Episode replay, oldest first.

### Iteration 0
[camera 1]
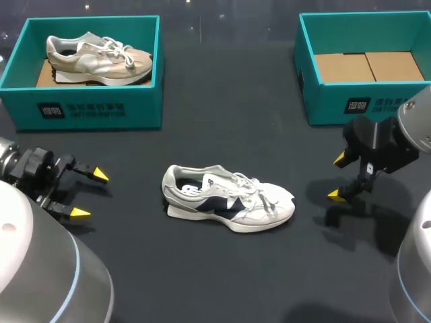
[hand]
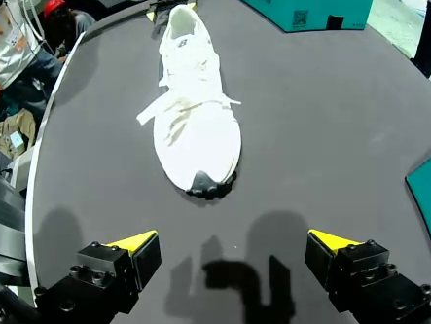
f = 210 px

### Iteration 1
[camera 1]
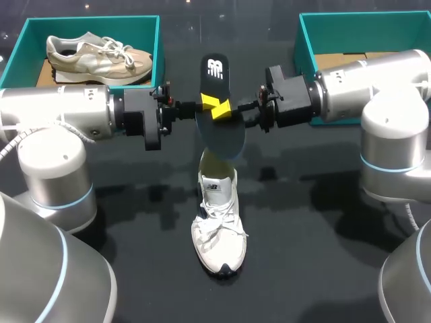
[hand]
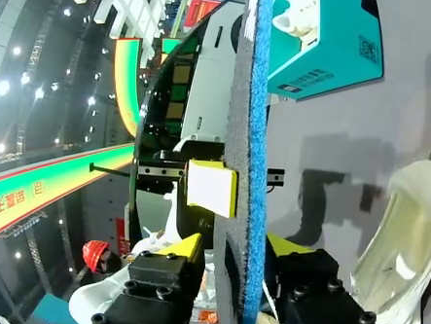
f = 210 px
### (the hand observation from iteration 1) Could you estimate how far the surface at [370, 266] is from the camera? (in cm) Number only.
15.7


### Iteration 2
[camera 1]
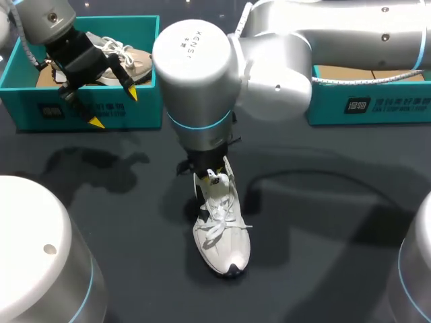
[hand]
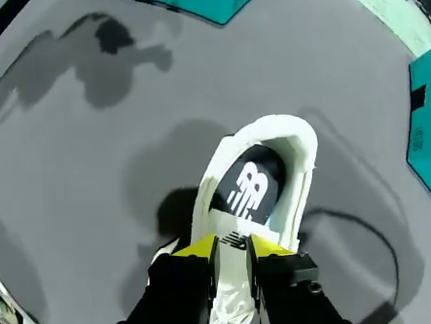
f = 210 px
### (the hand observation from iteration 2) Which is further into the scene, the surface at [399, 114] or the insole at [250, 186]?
surface at [399, 114]

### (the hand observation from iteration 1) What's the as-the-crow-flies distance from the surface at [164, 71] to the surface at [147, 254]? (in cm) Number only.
269.3

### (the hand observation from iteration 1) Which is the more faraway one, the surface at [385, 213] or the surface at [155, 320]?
surface at [385, 213]

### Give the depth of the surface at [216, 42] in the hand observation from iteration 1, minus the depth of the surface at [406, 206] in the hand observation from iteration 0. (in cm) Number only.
216.8

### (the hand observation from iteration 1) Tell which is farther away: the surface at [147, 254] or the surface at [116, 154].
surface at [116, 154]

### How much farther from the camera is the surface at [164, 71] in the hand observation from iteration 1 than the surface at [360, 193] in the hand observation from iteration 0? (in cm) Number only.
220.1

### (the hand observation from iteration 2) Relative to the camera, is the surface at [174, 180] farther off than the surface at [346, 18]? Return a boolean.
false

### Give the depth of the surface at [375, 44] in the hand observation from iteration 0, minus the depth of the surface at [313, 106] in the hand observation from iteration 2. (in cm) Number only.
11.0

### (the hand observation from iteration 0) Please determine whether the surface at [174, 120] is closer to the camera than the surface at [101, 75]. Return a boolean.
true

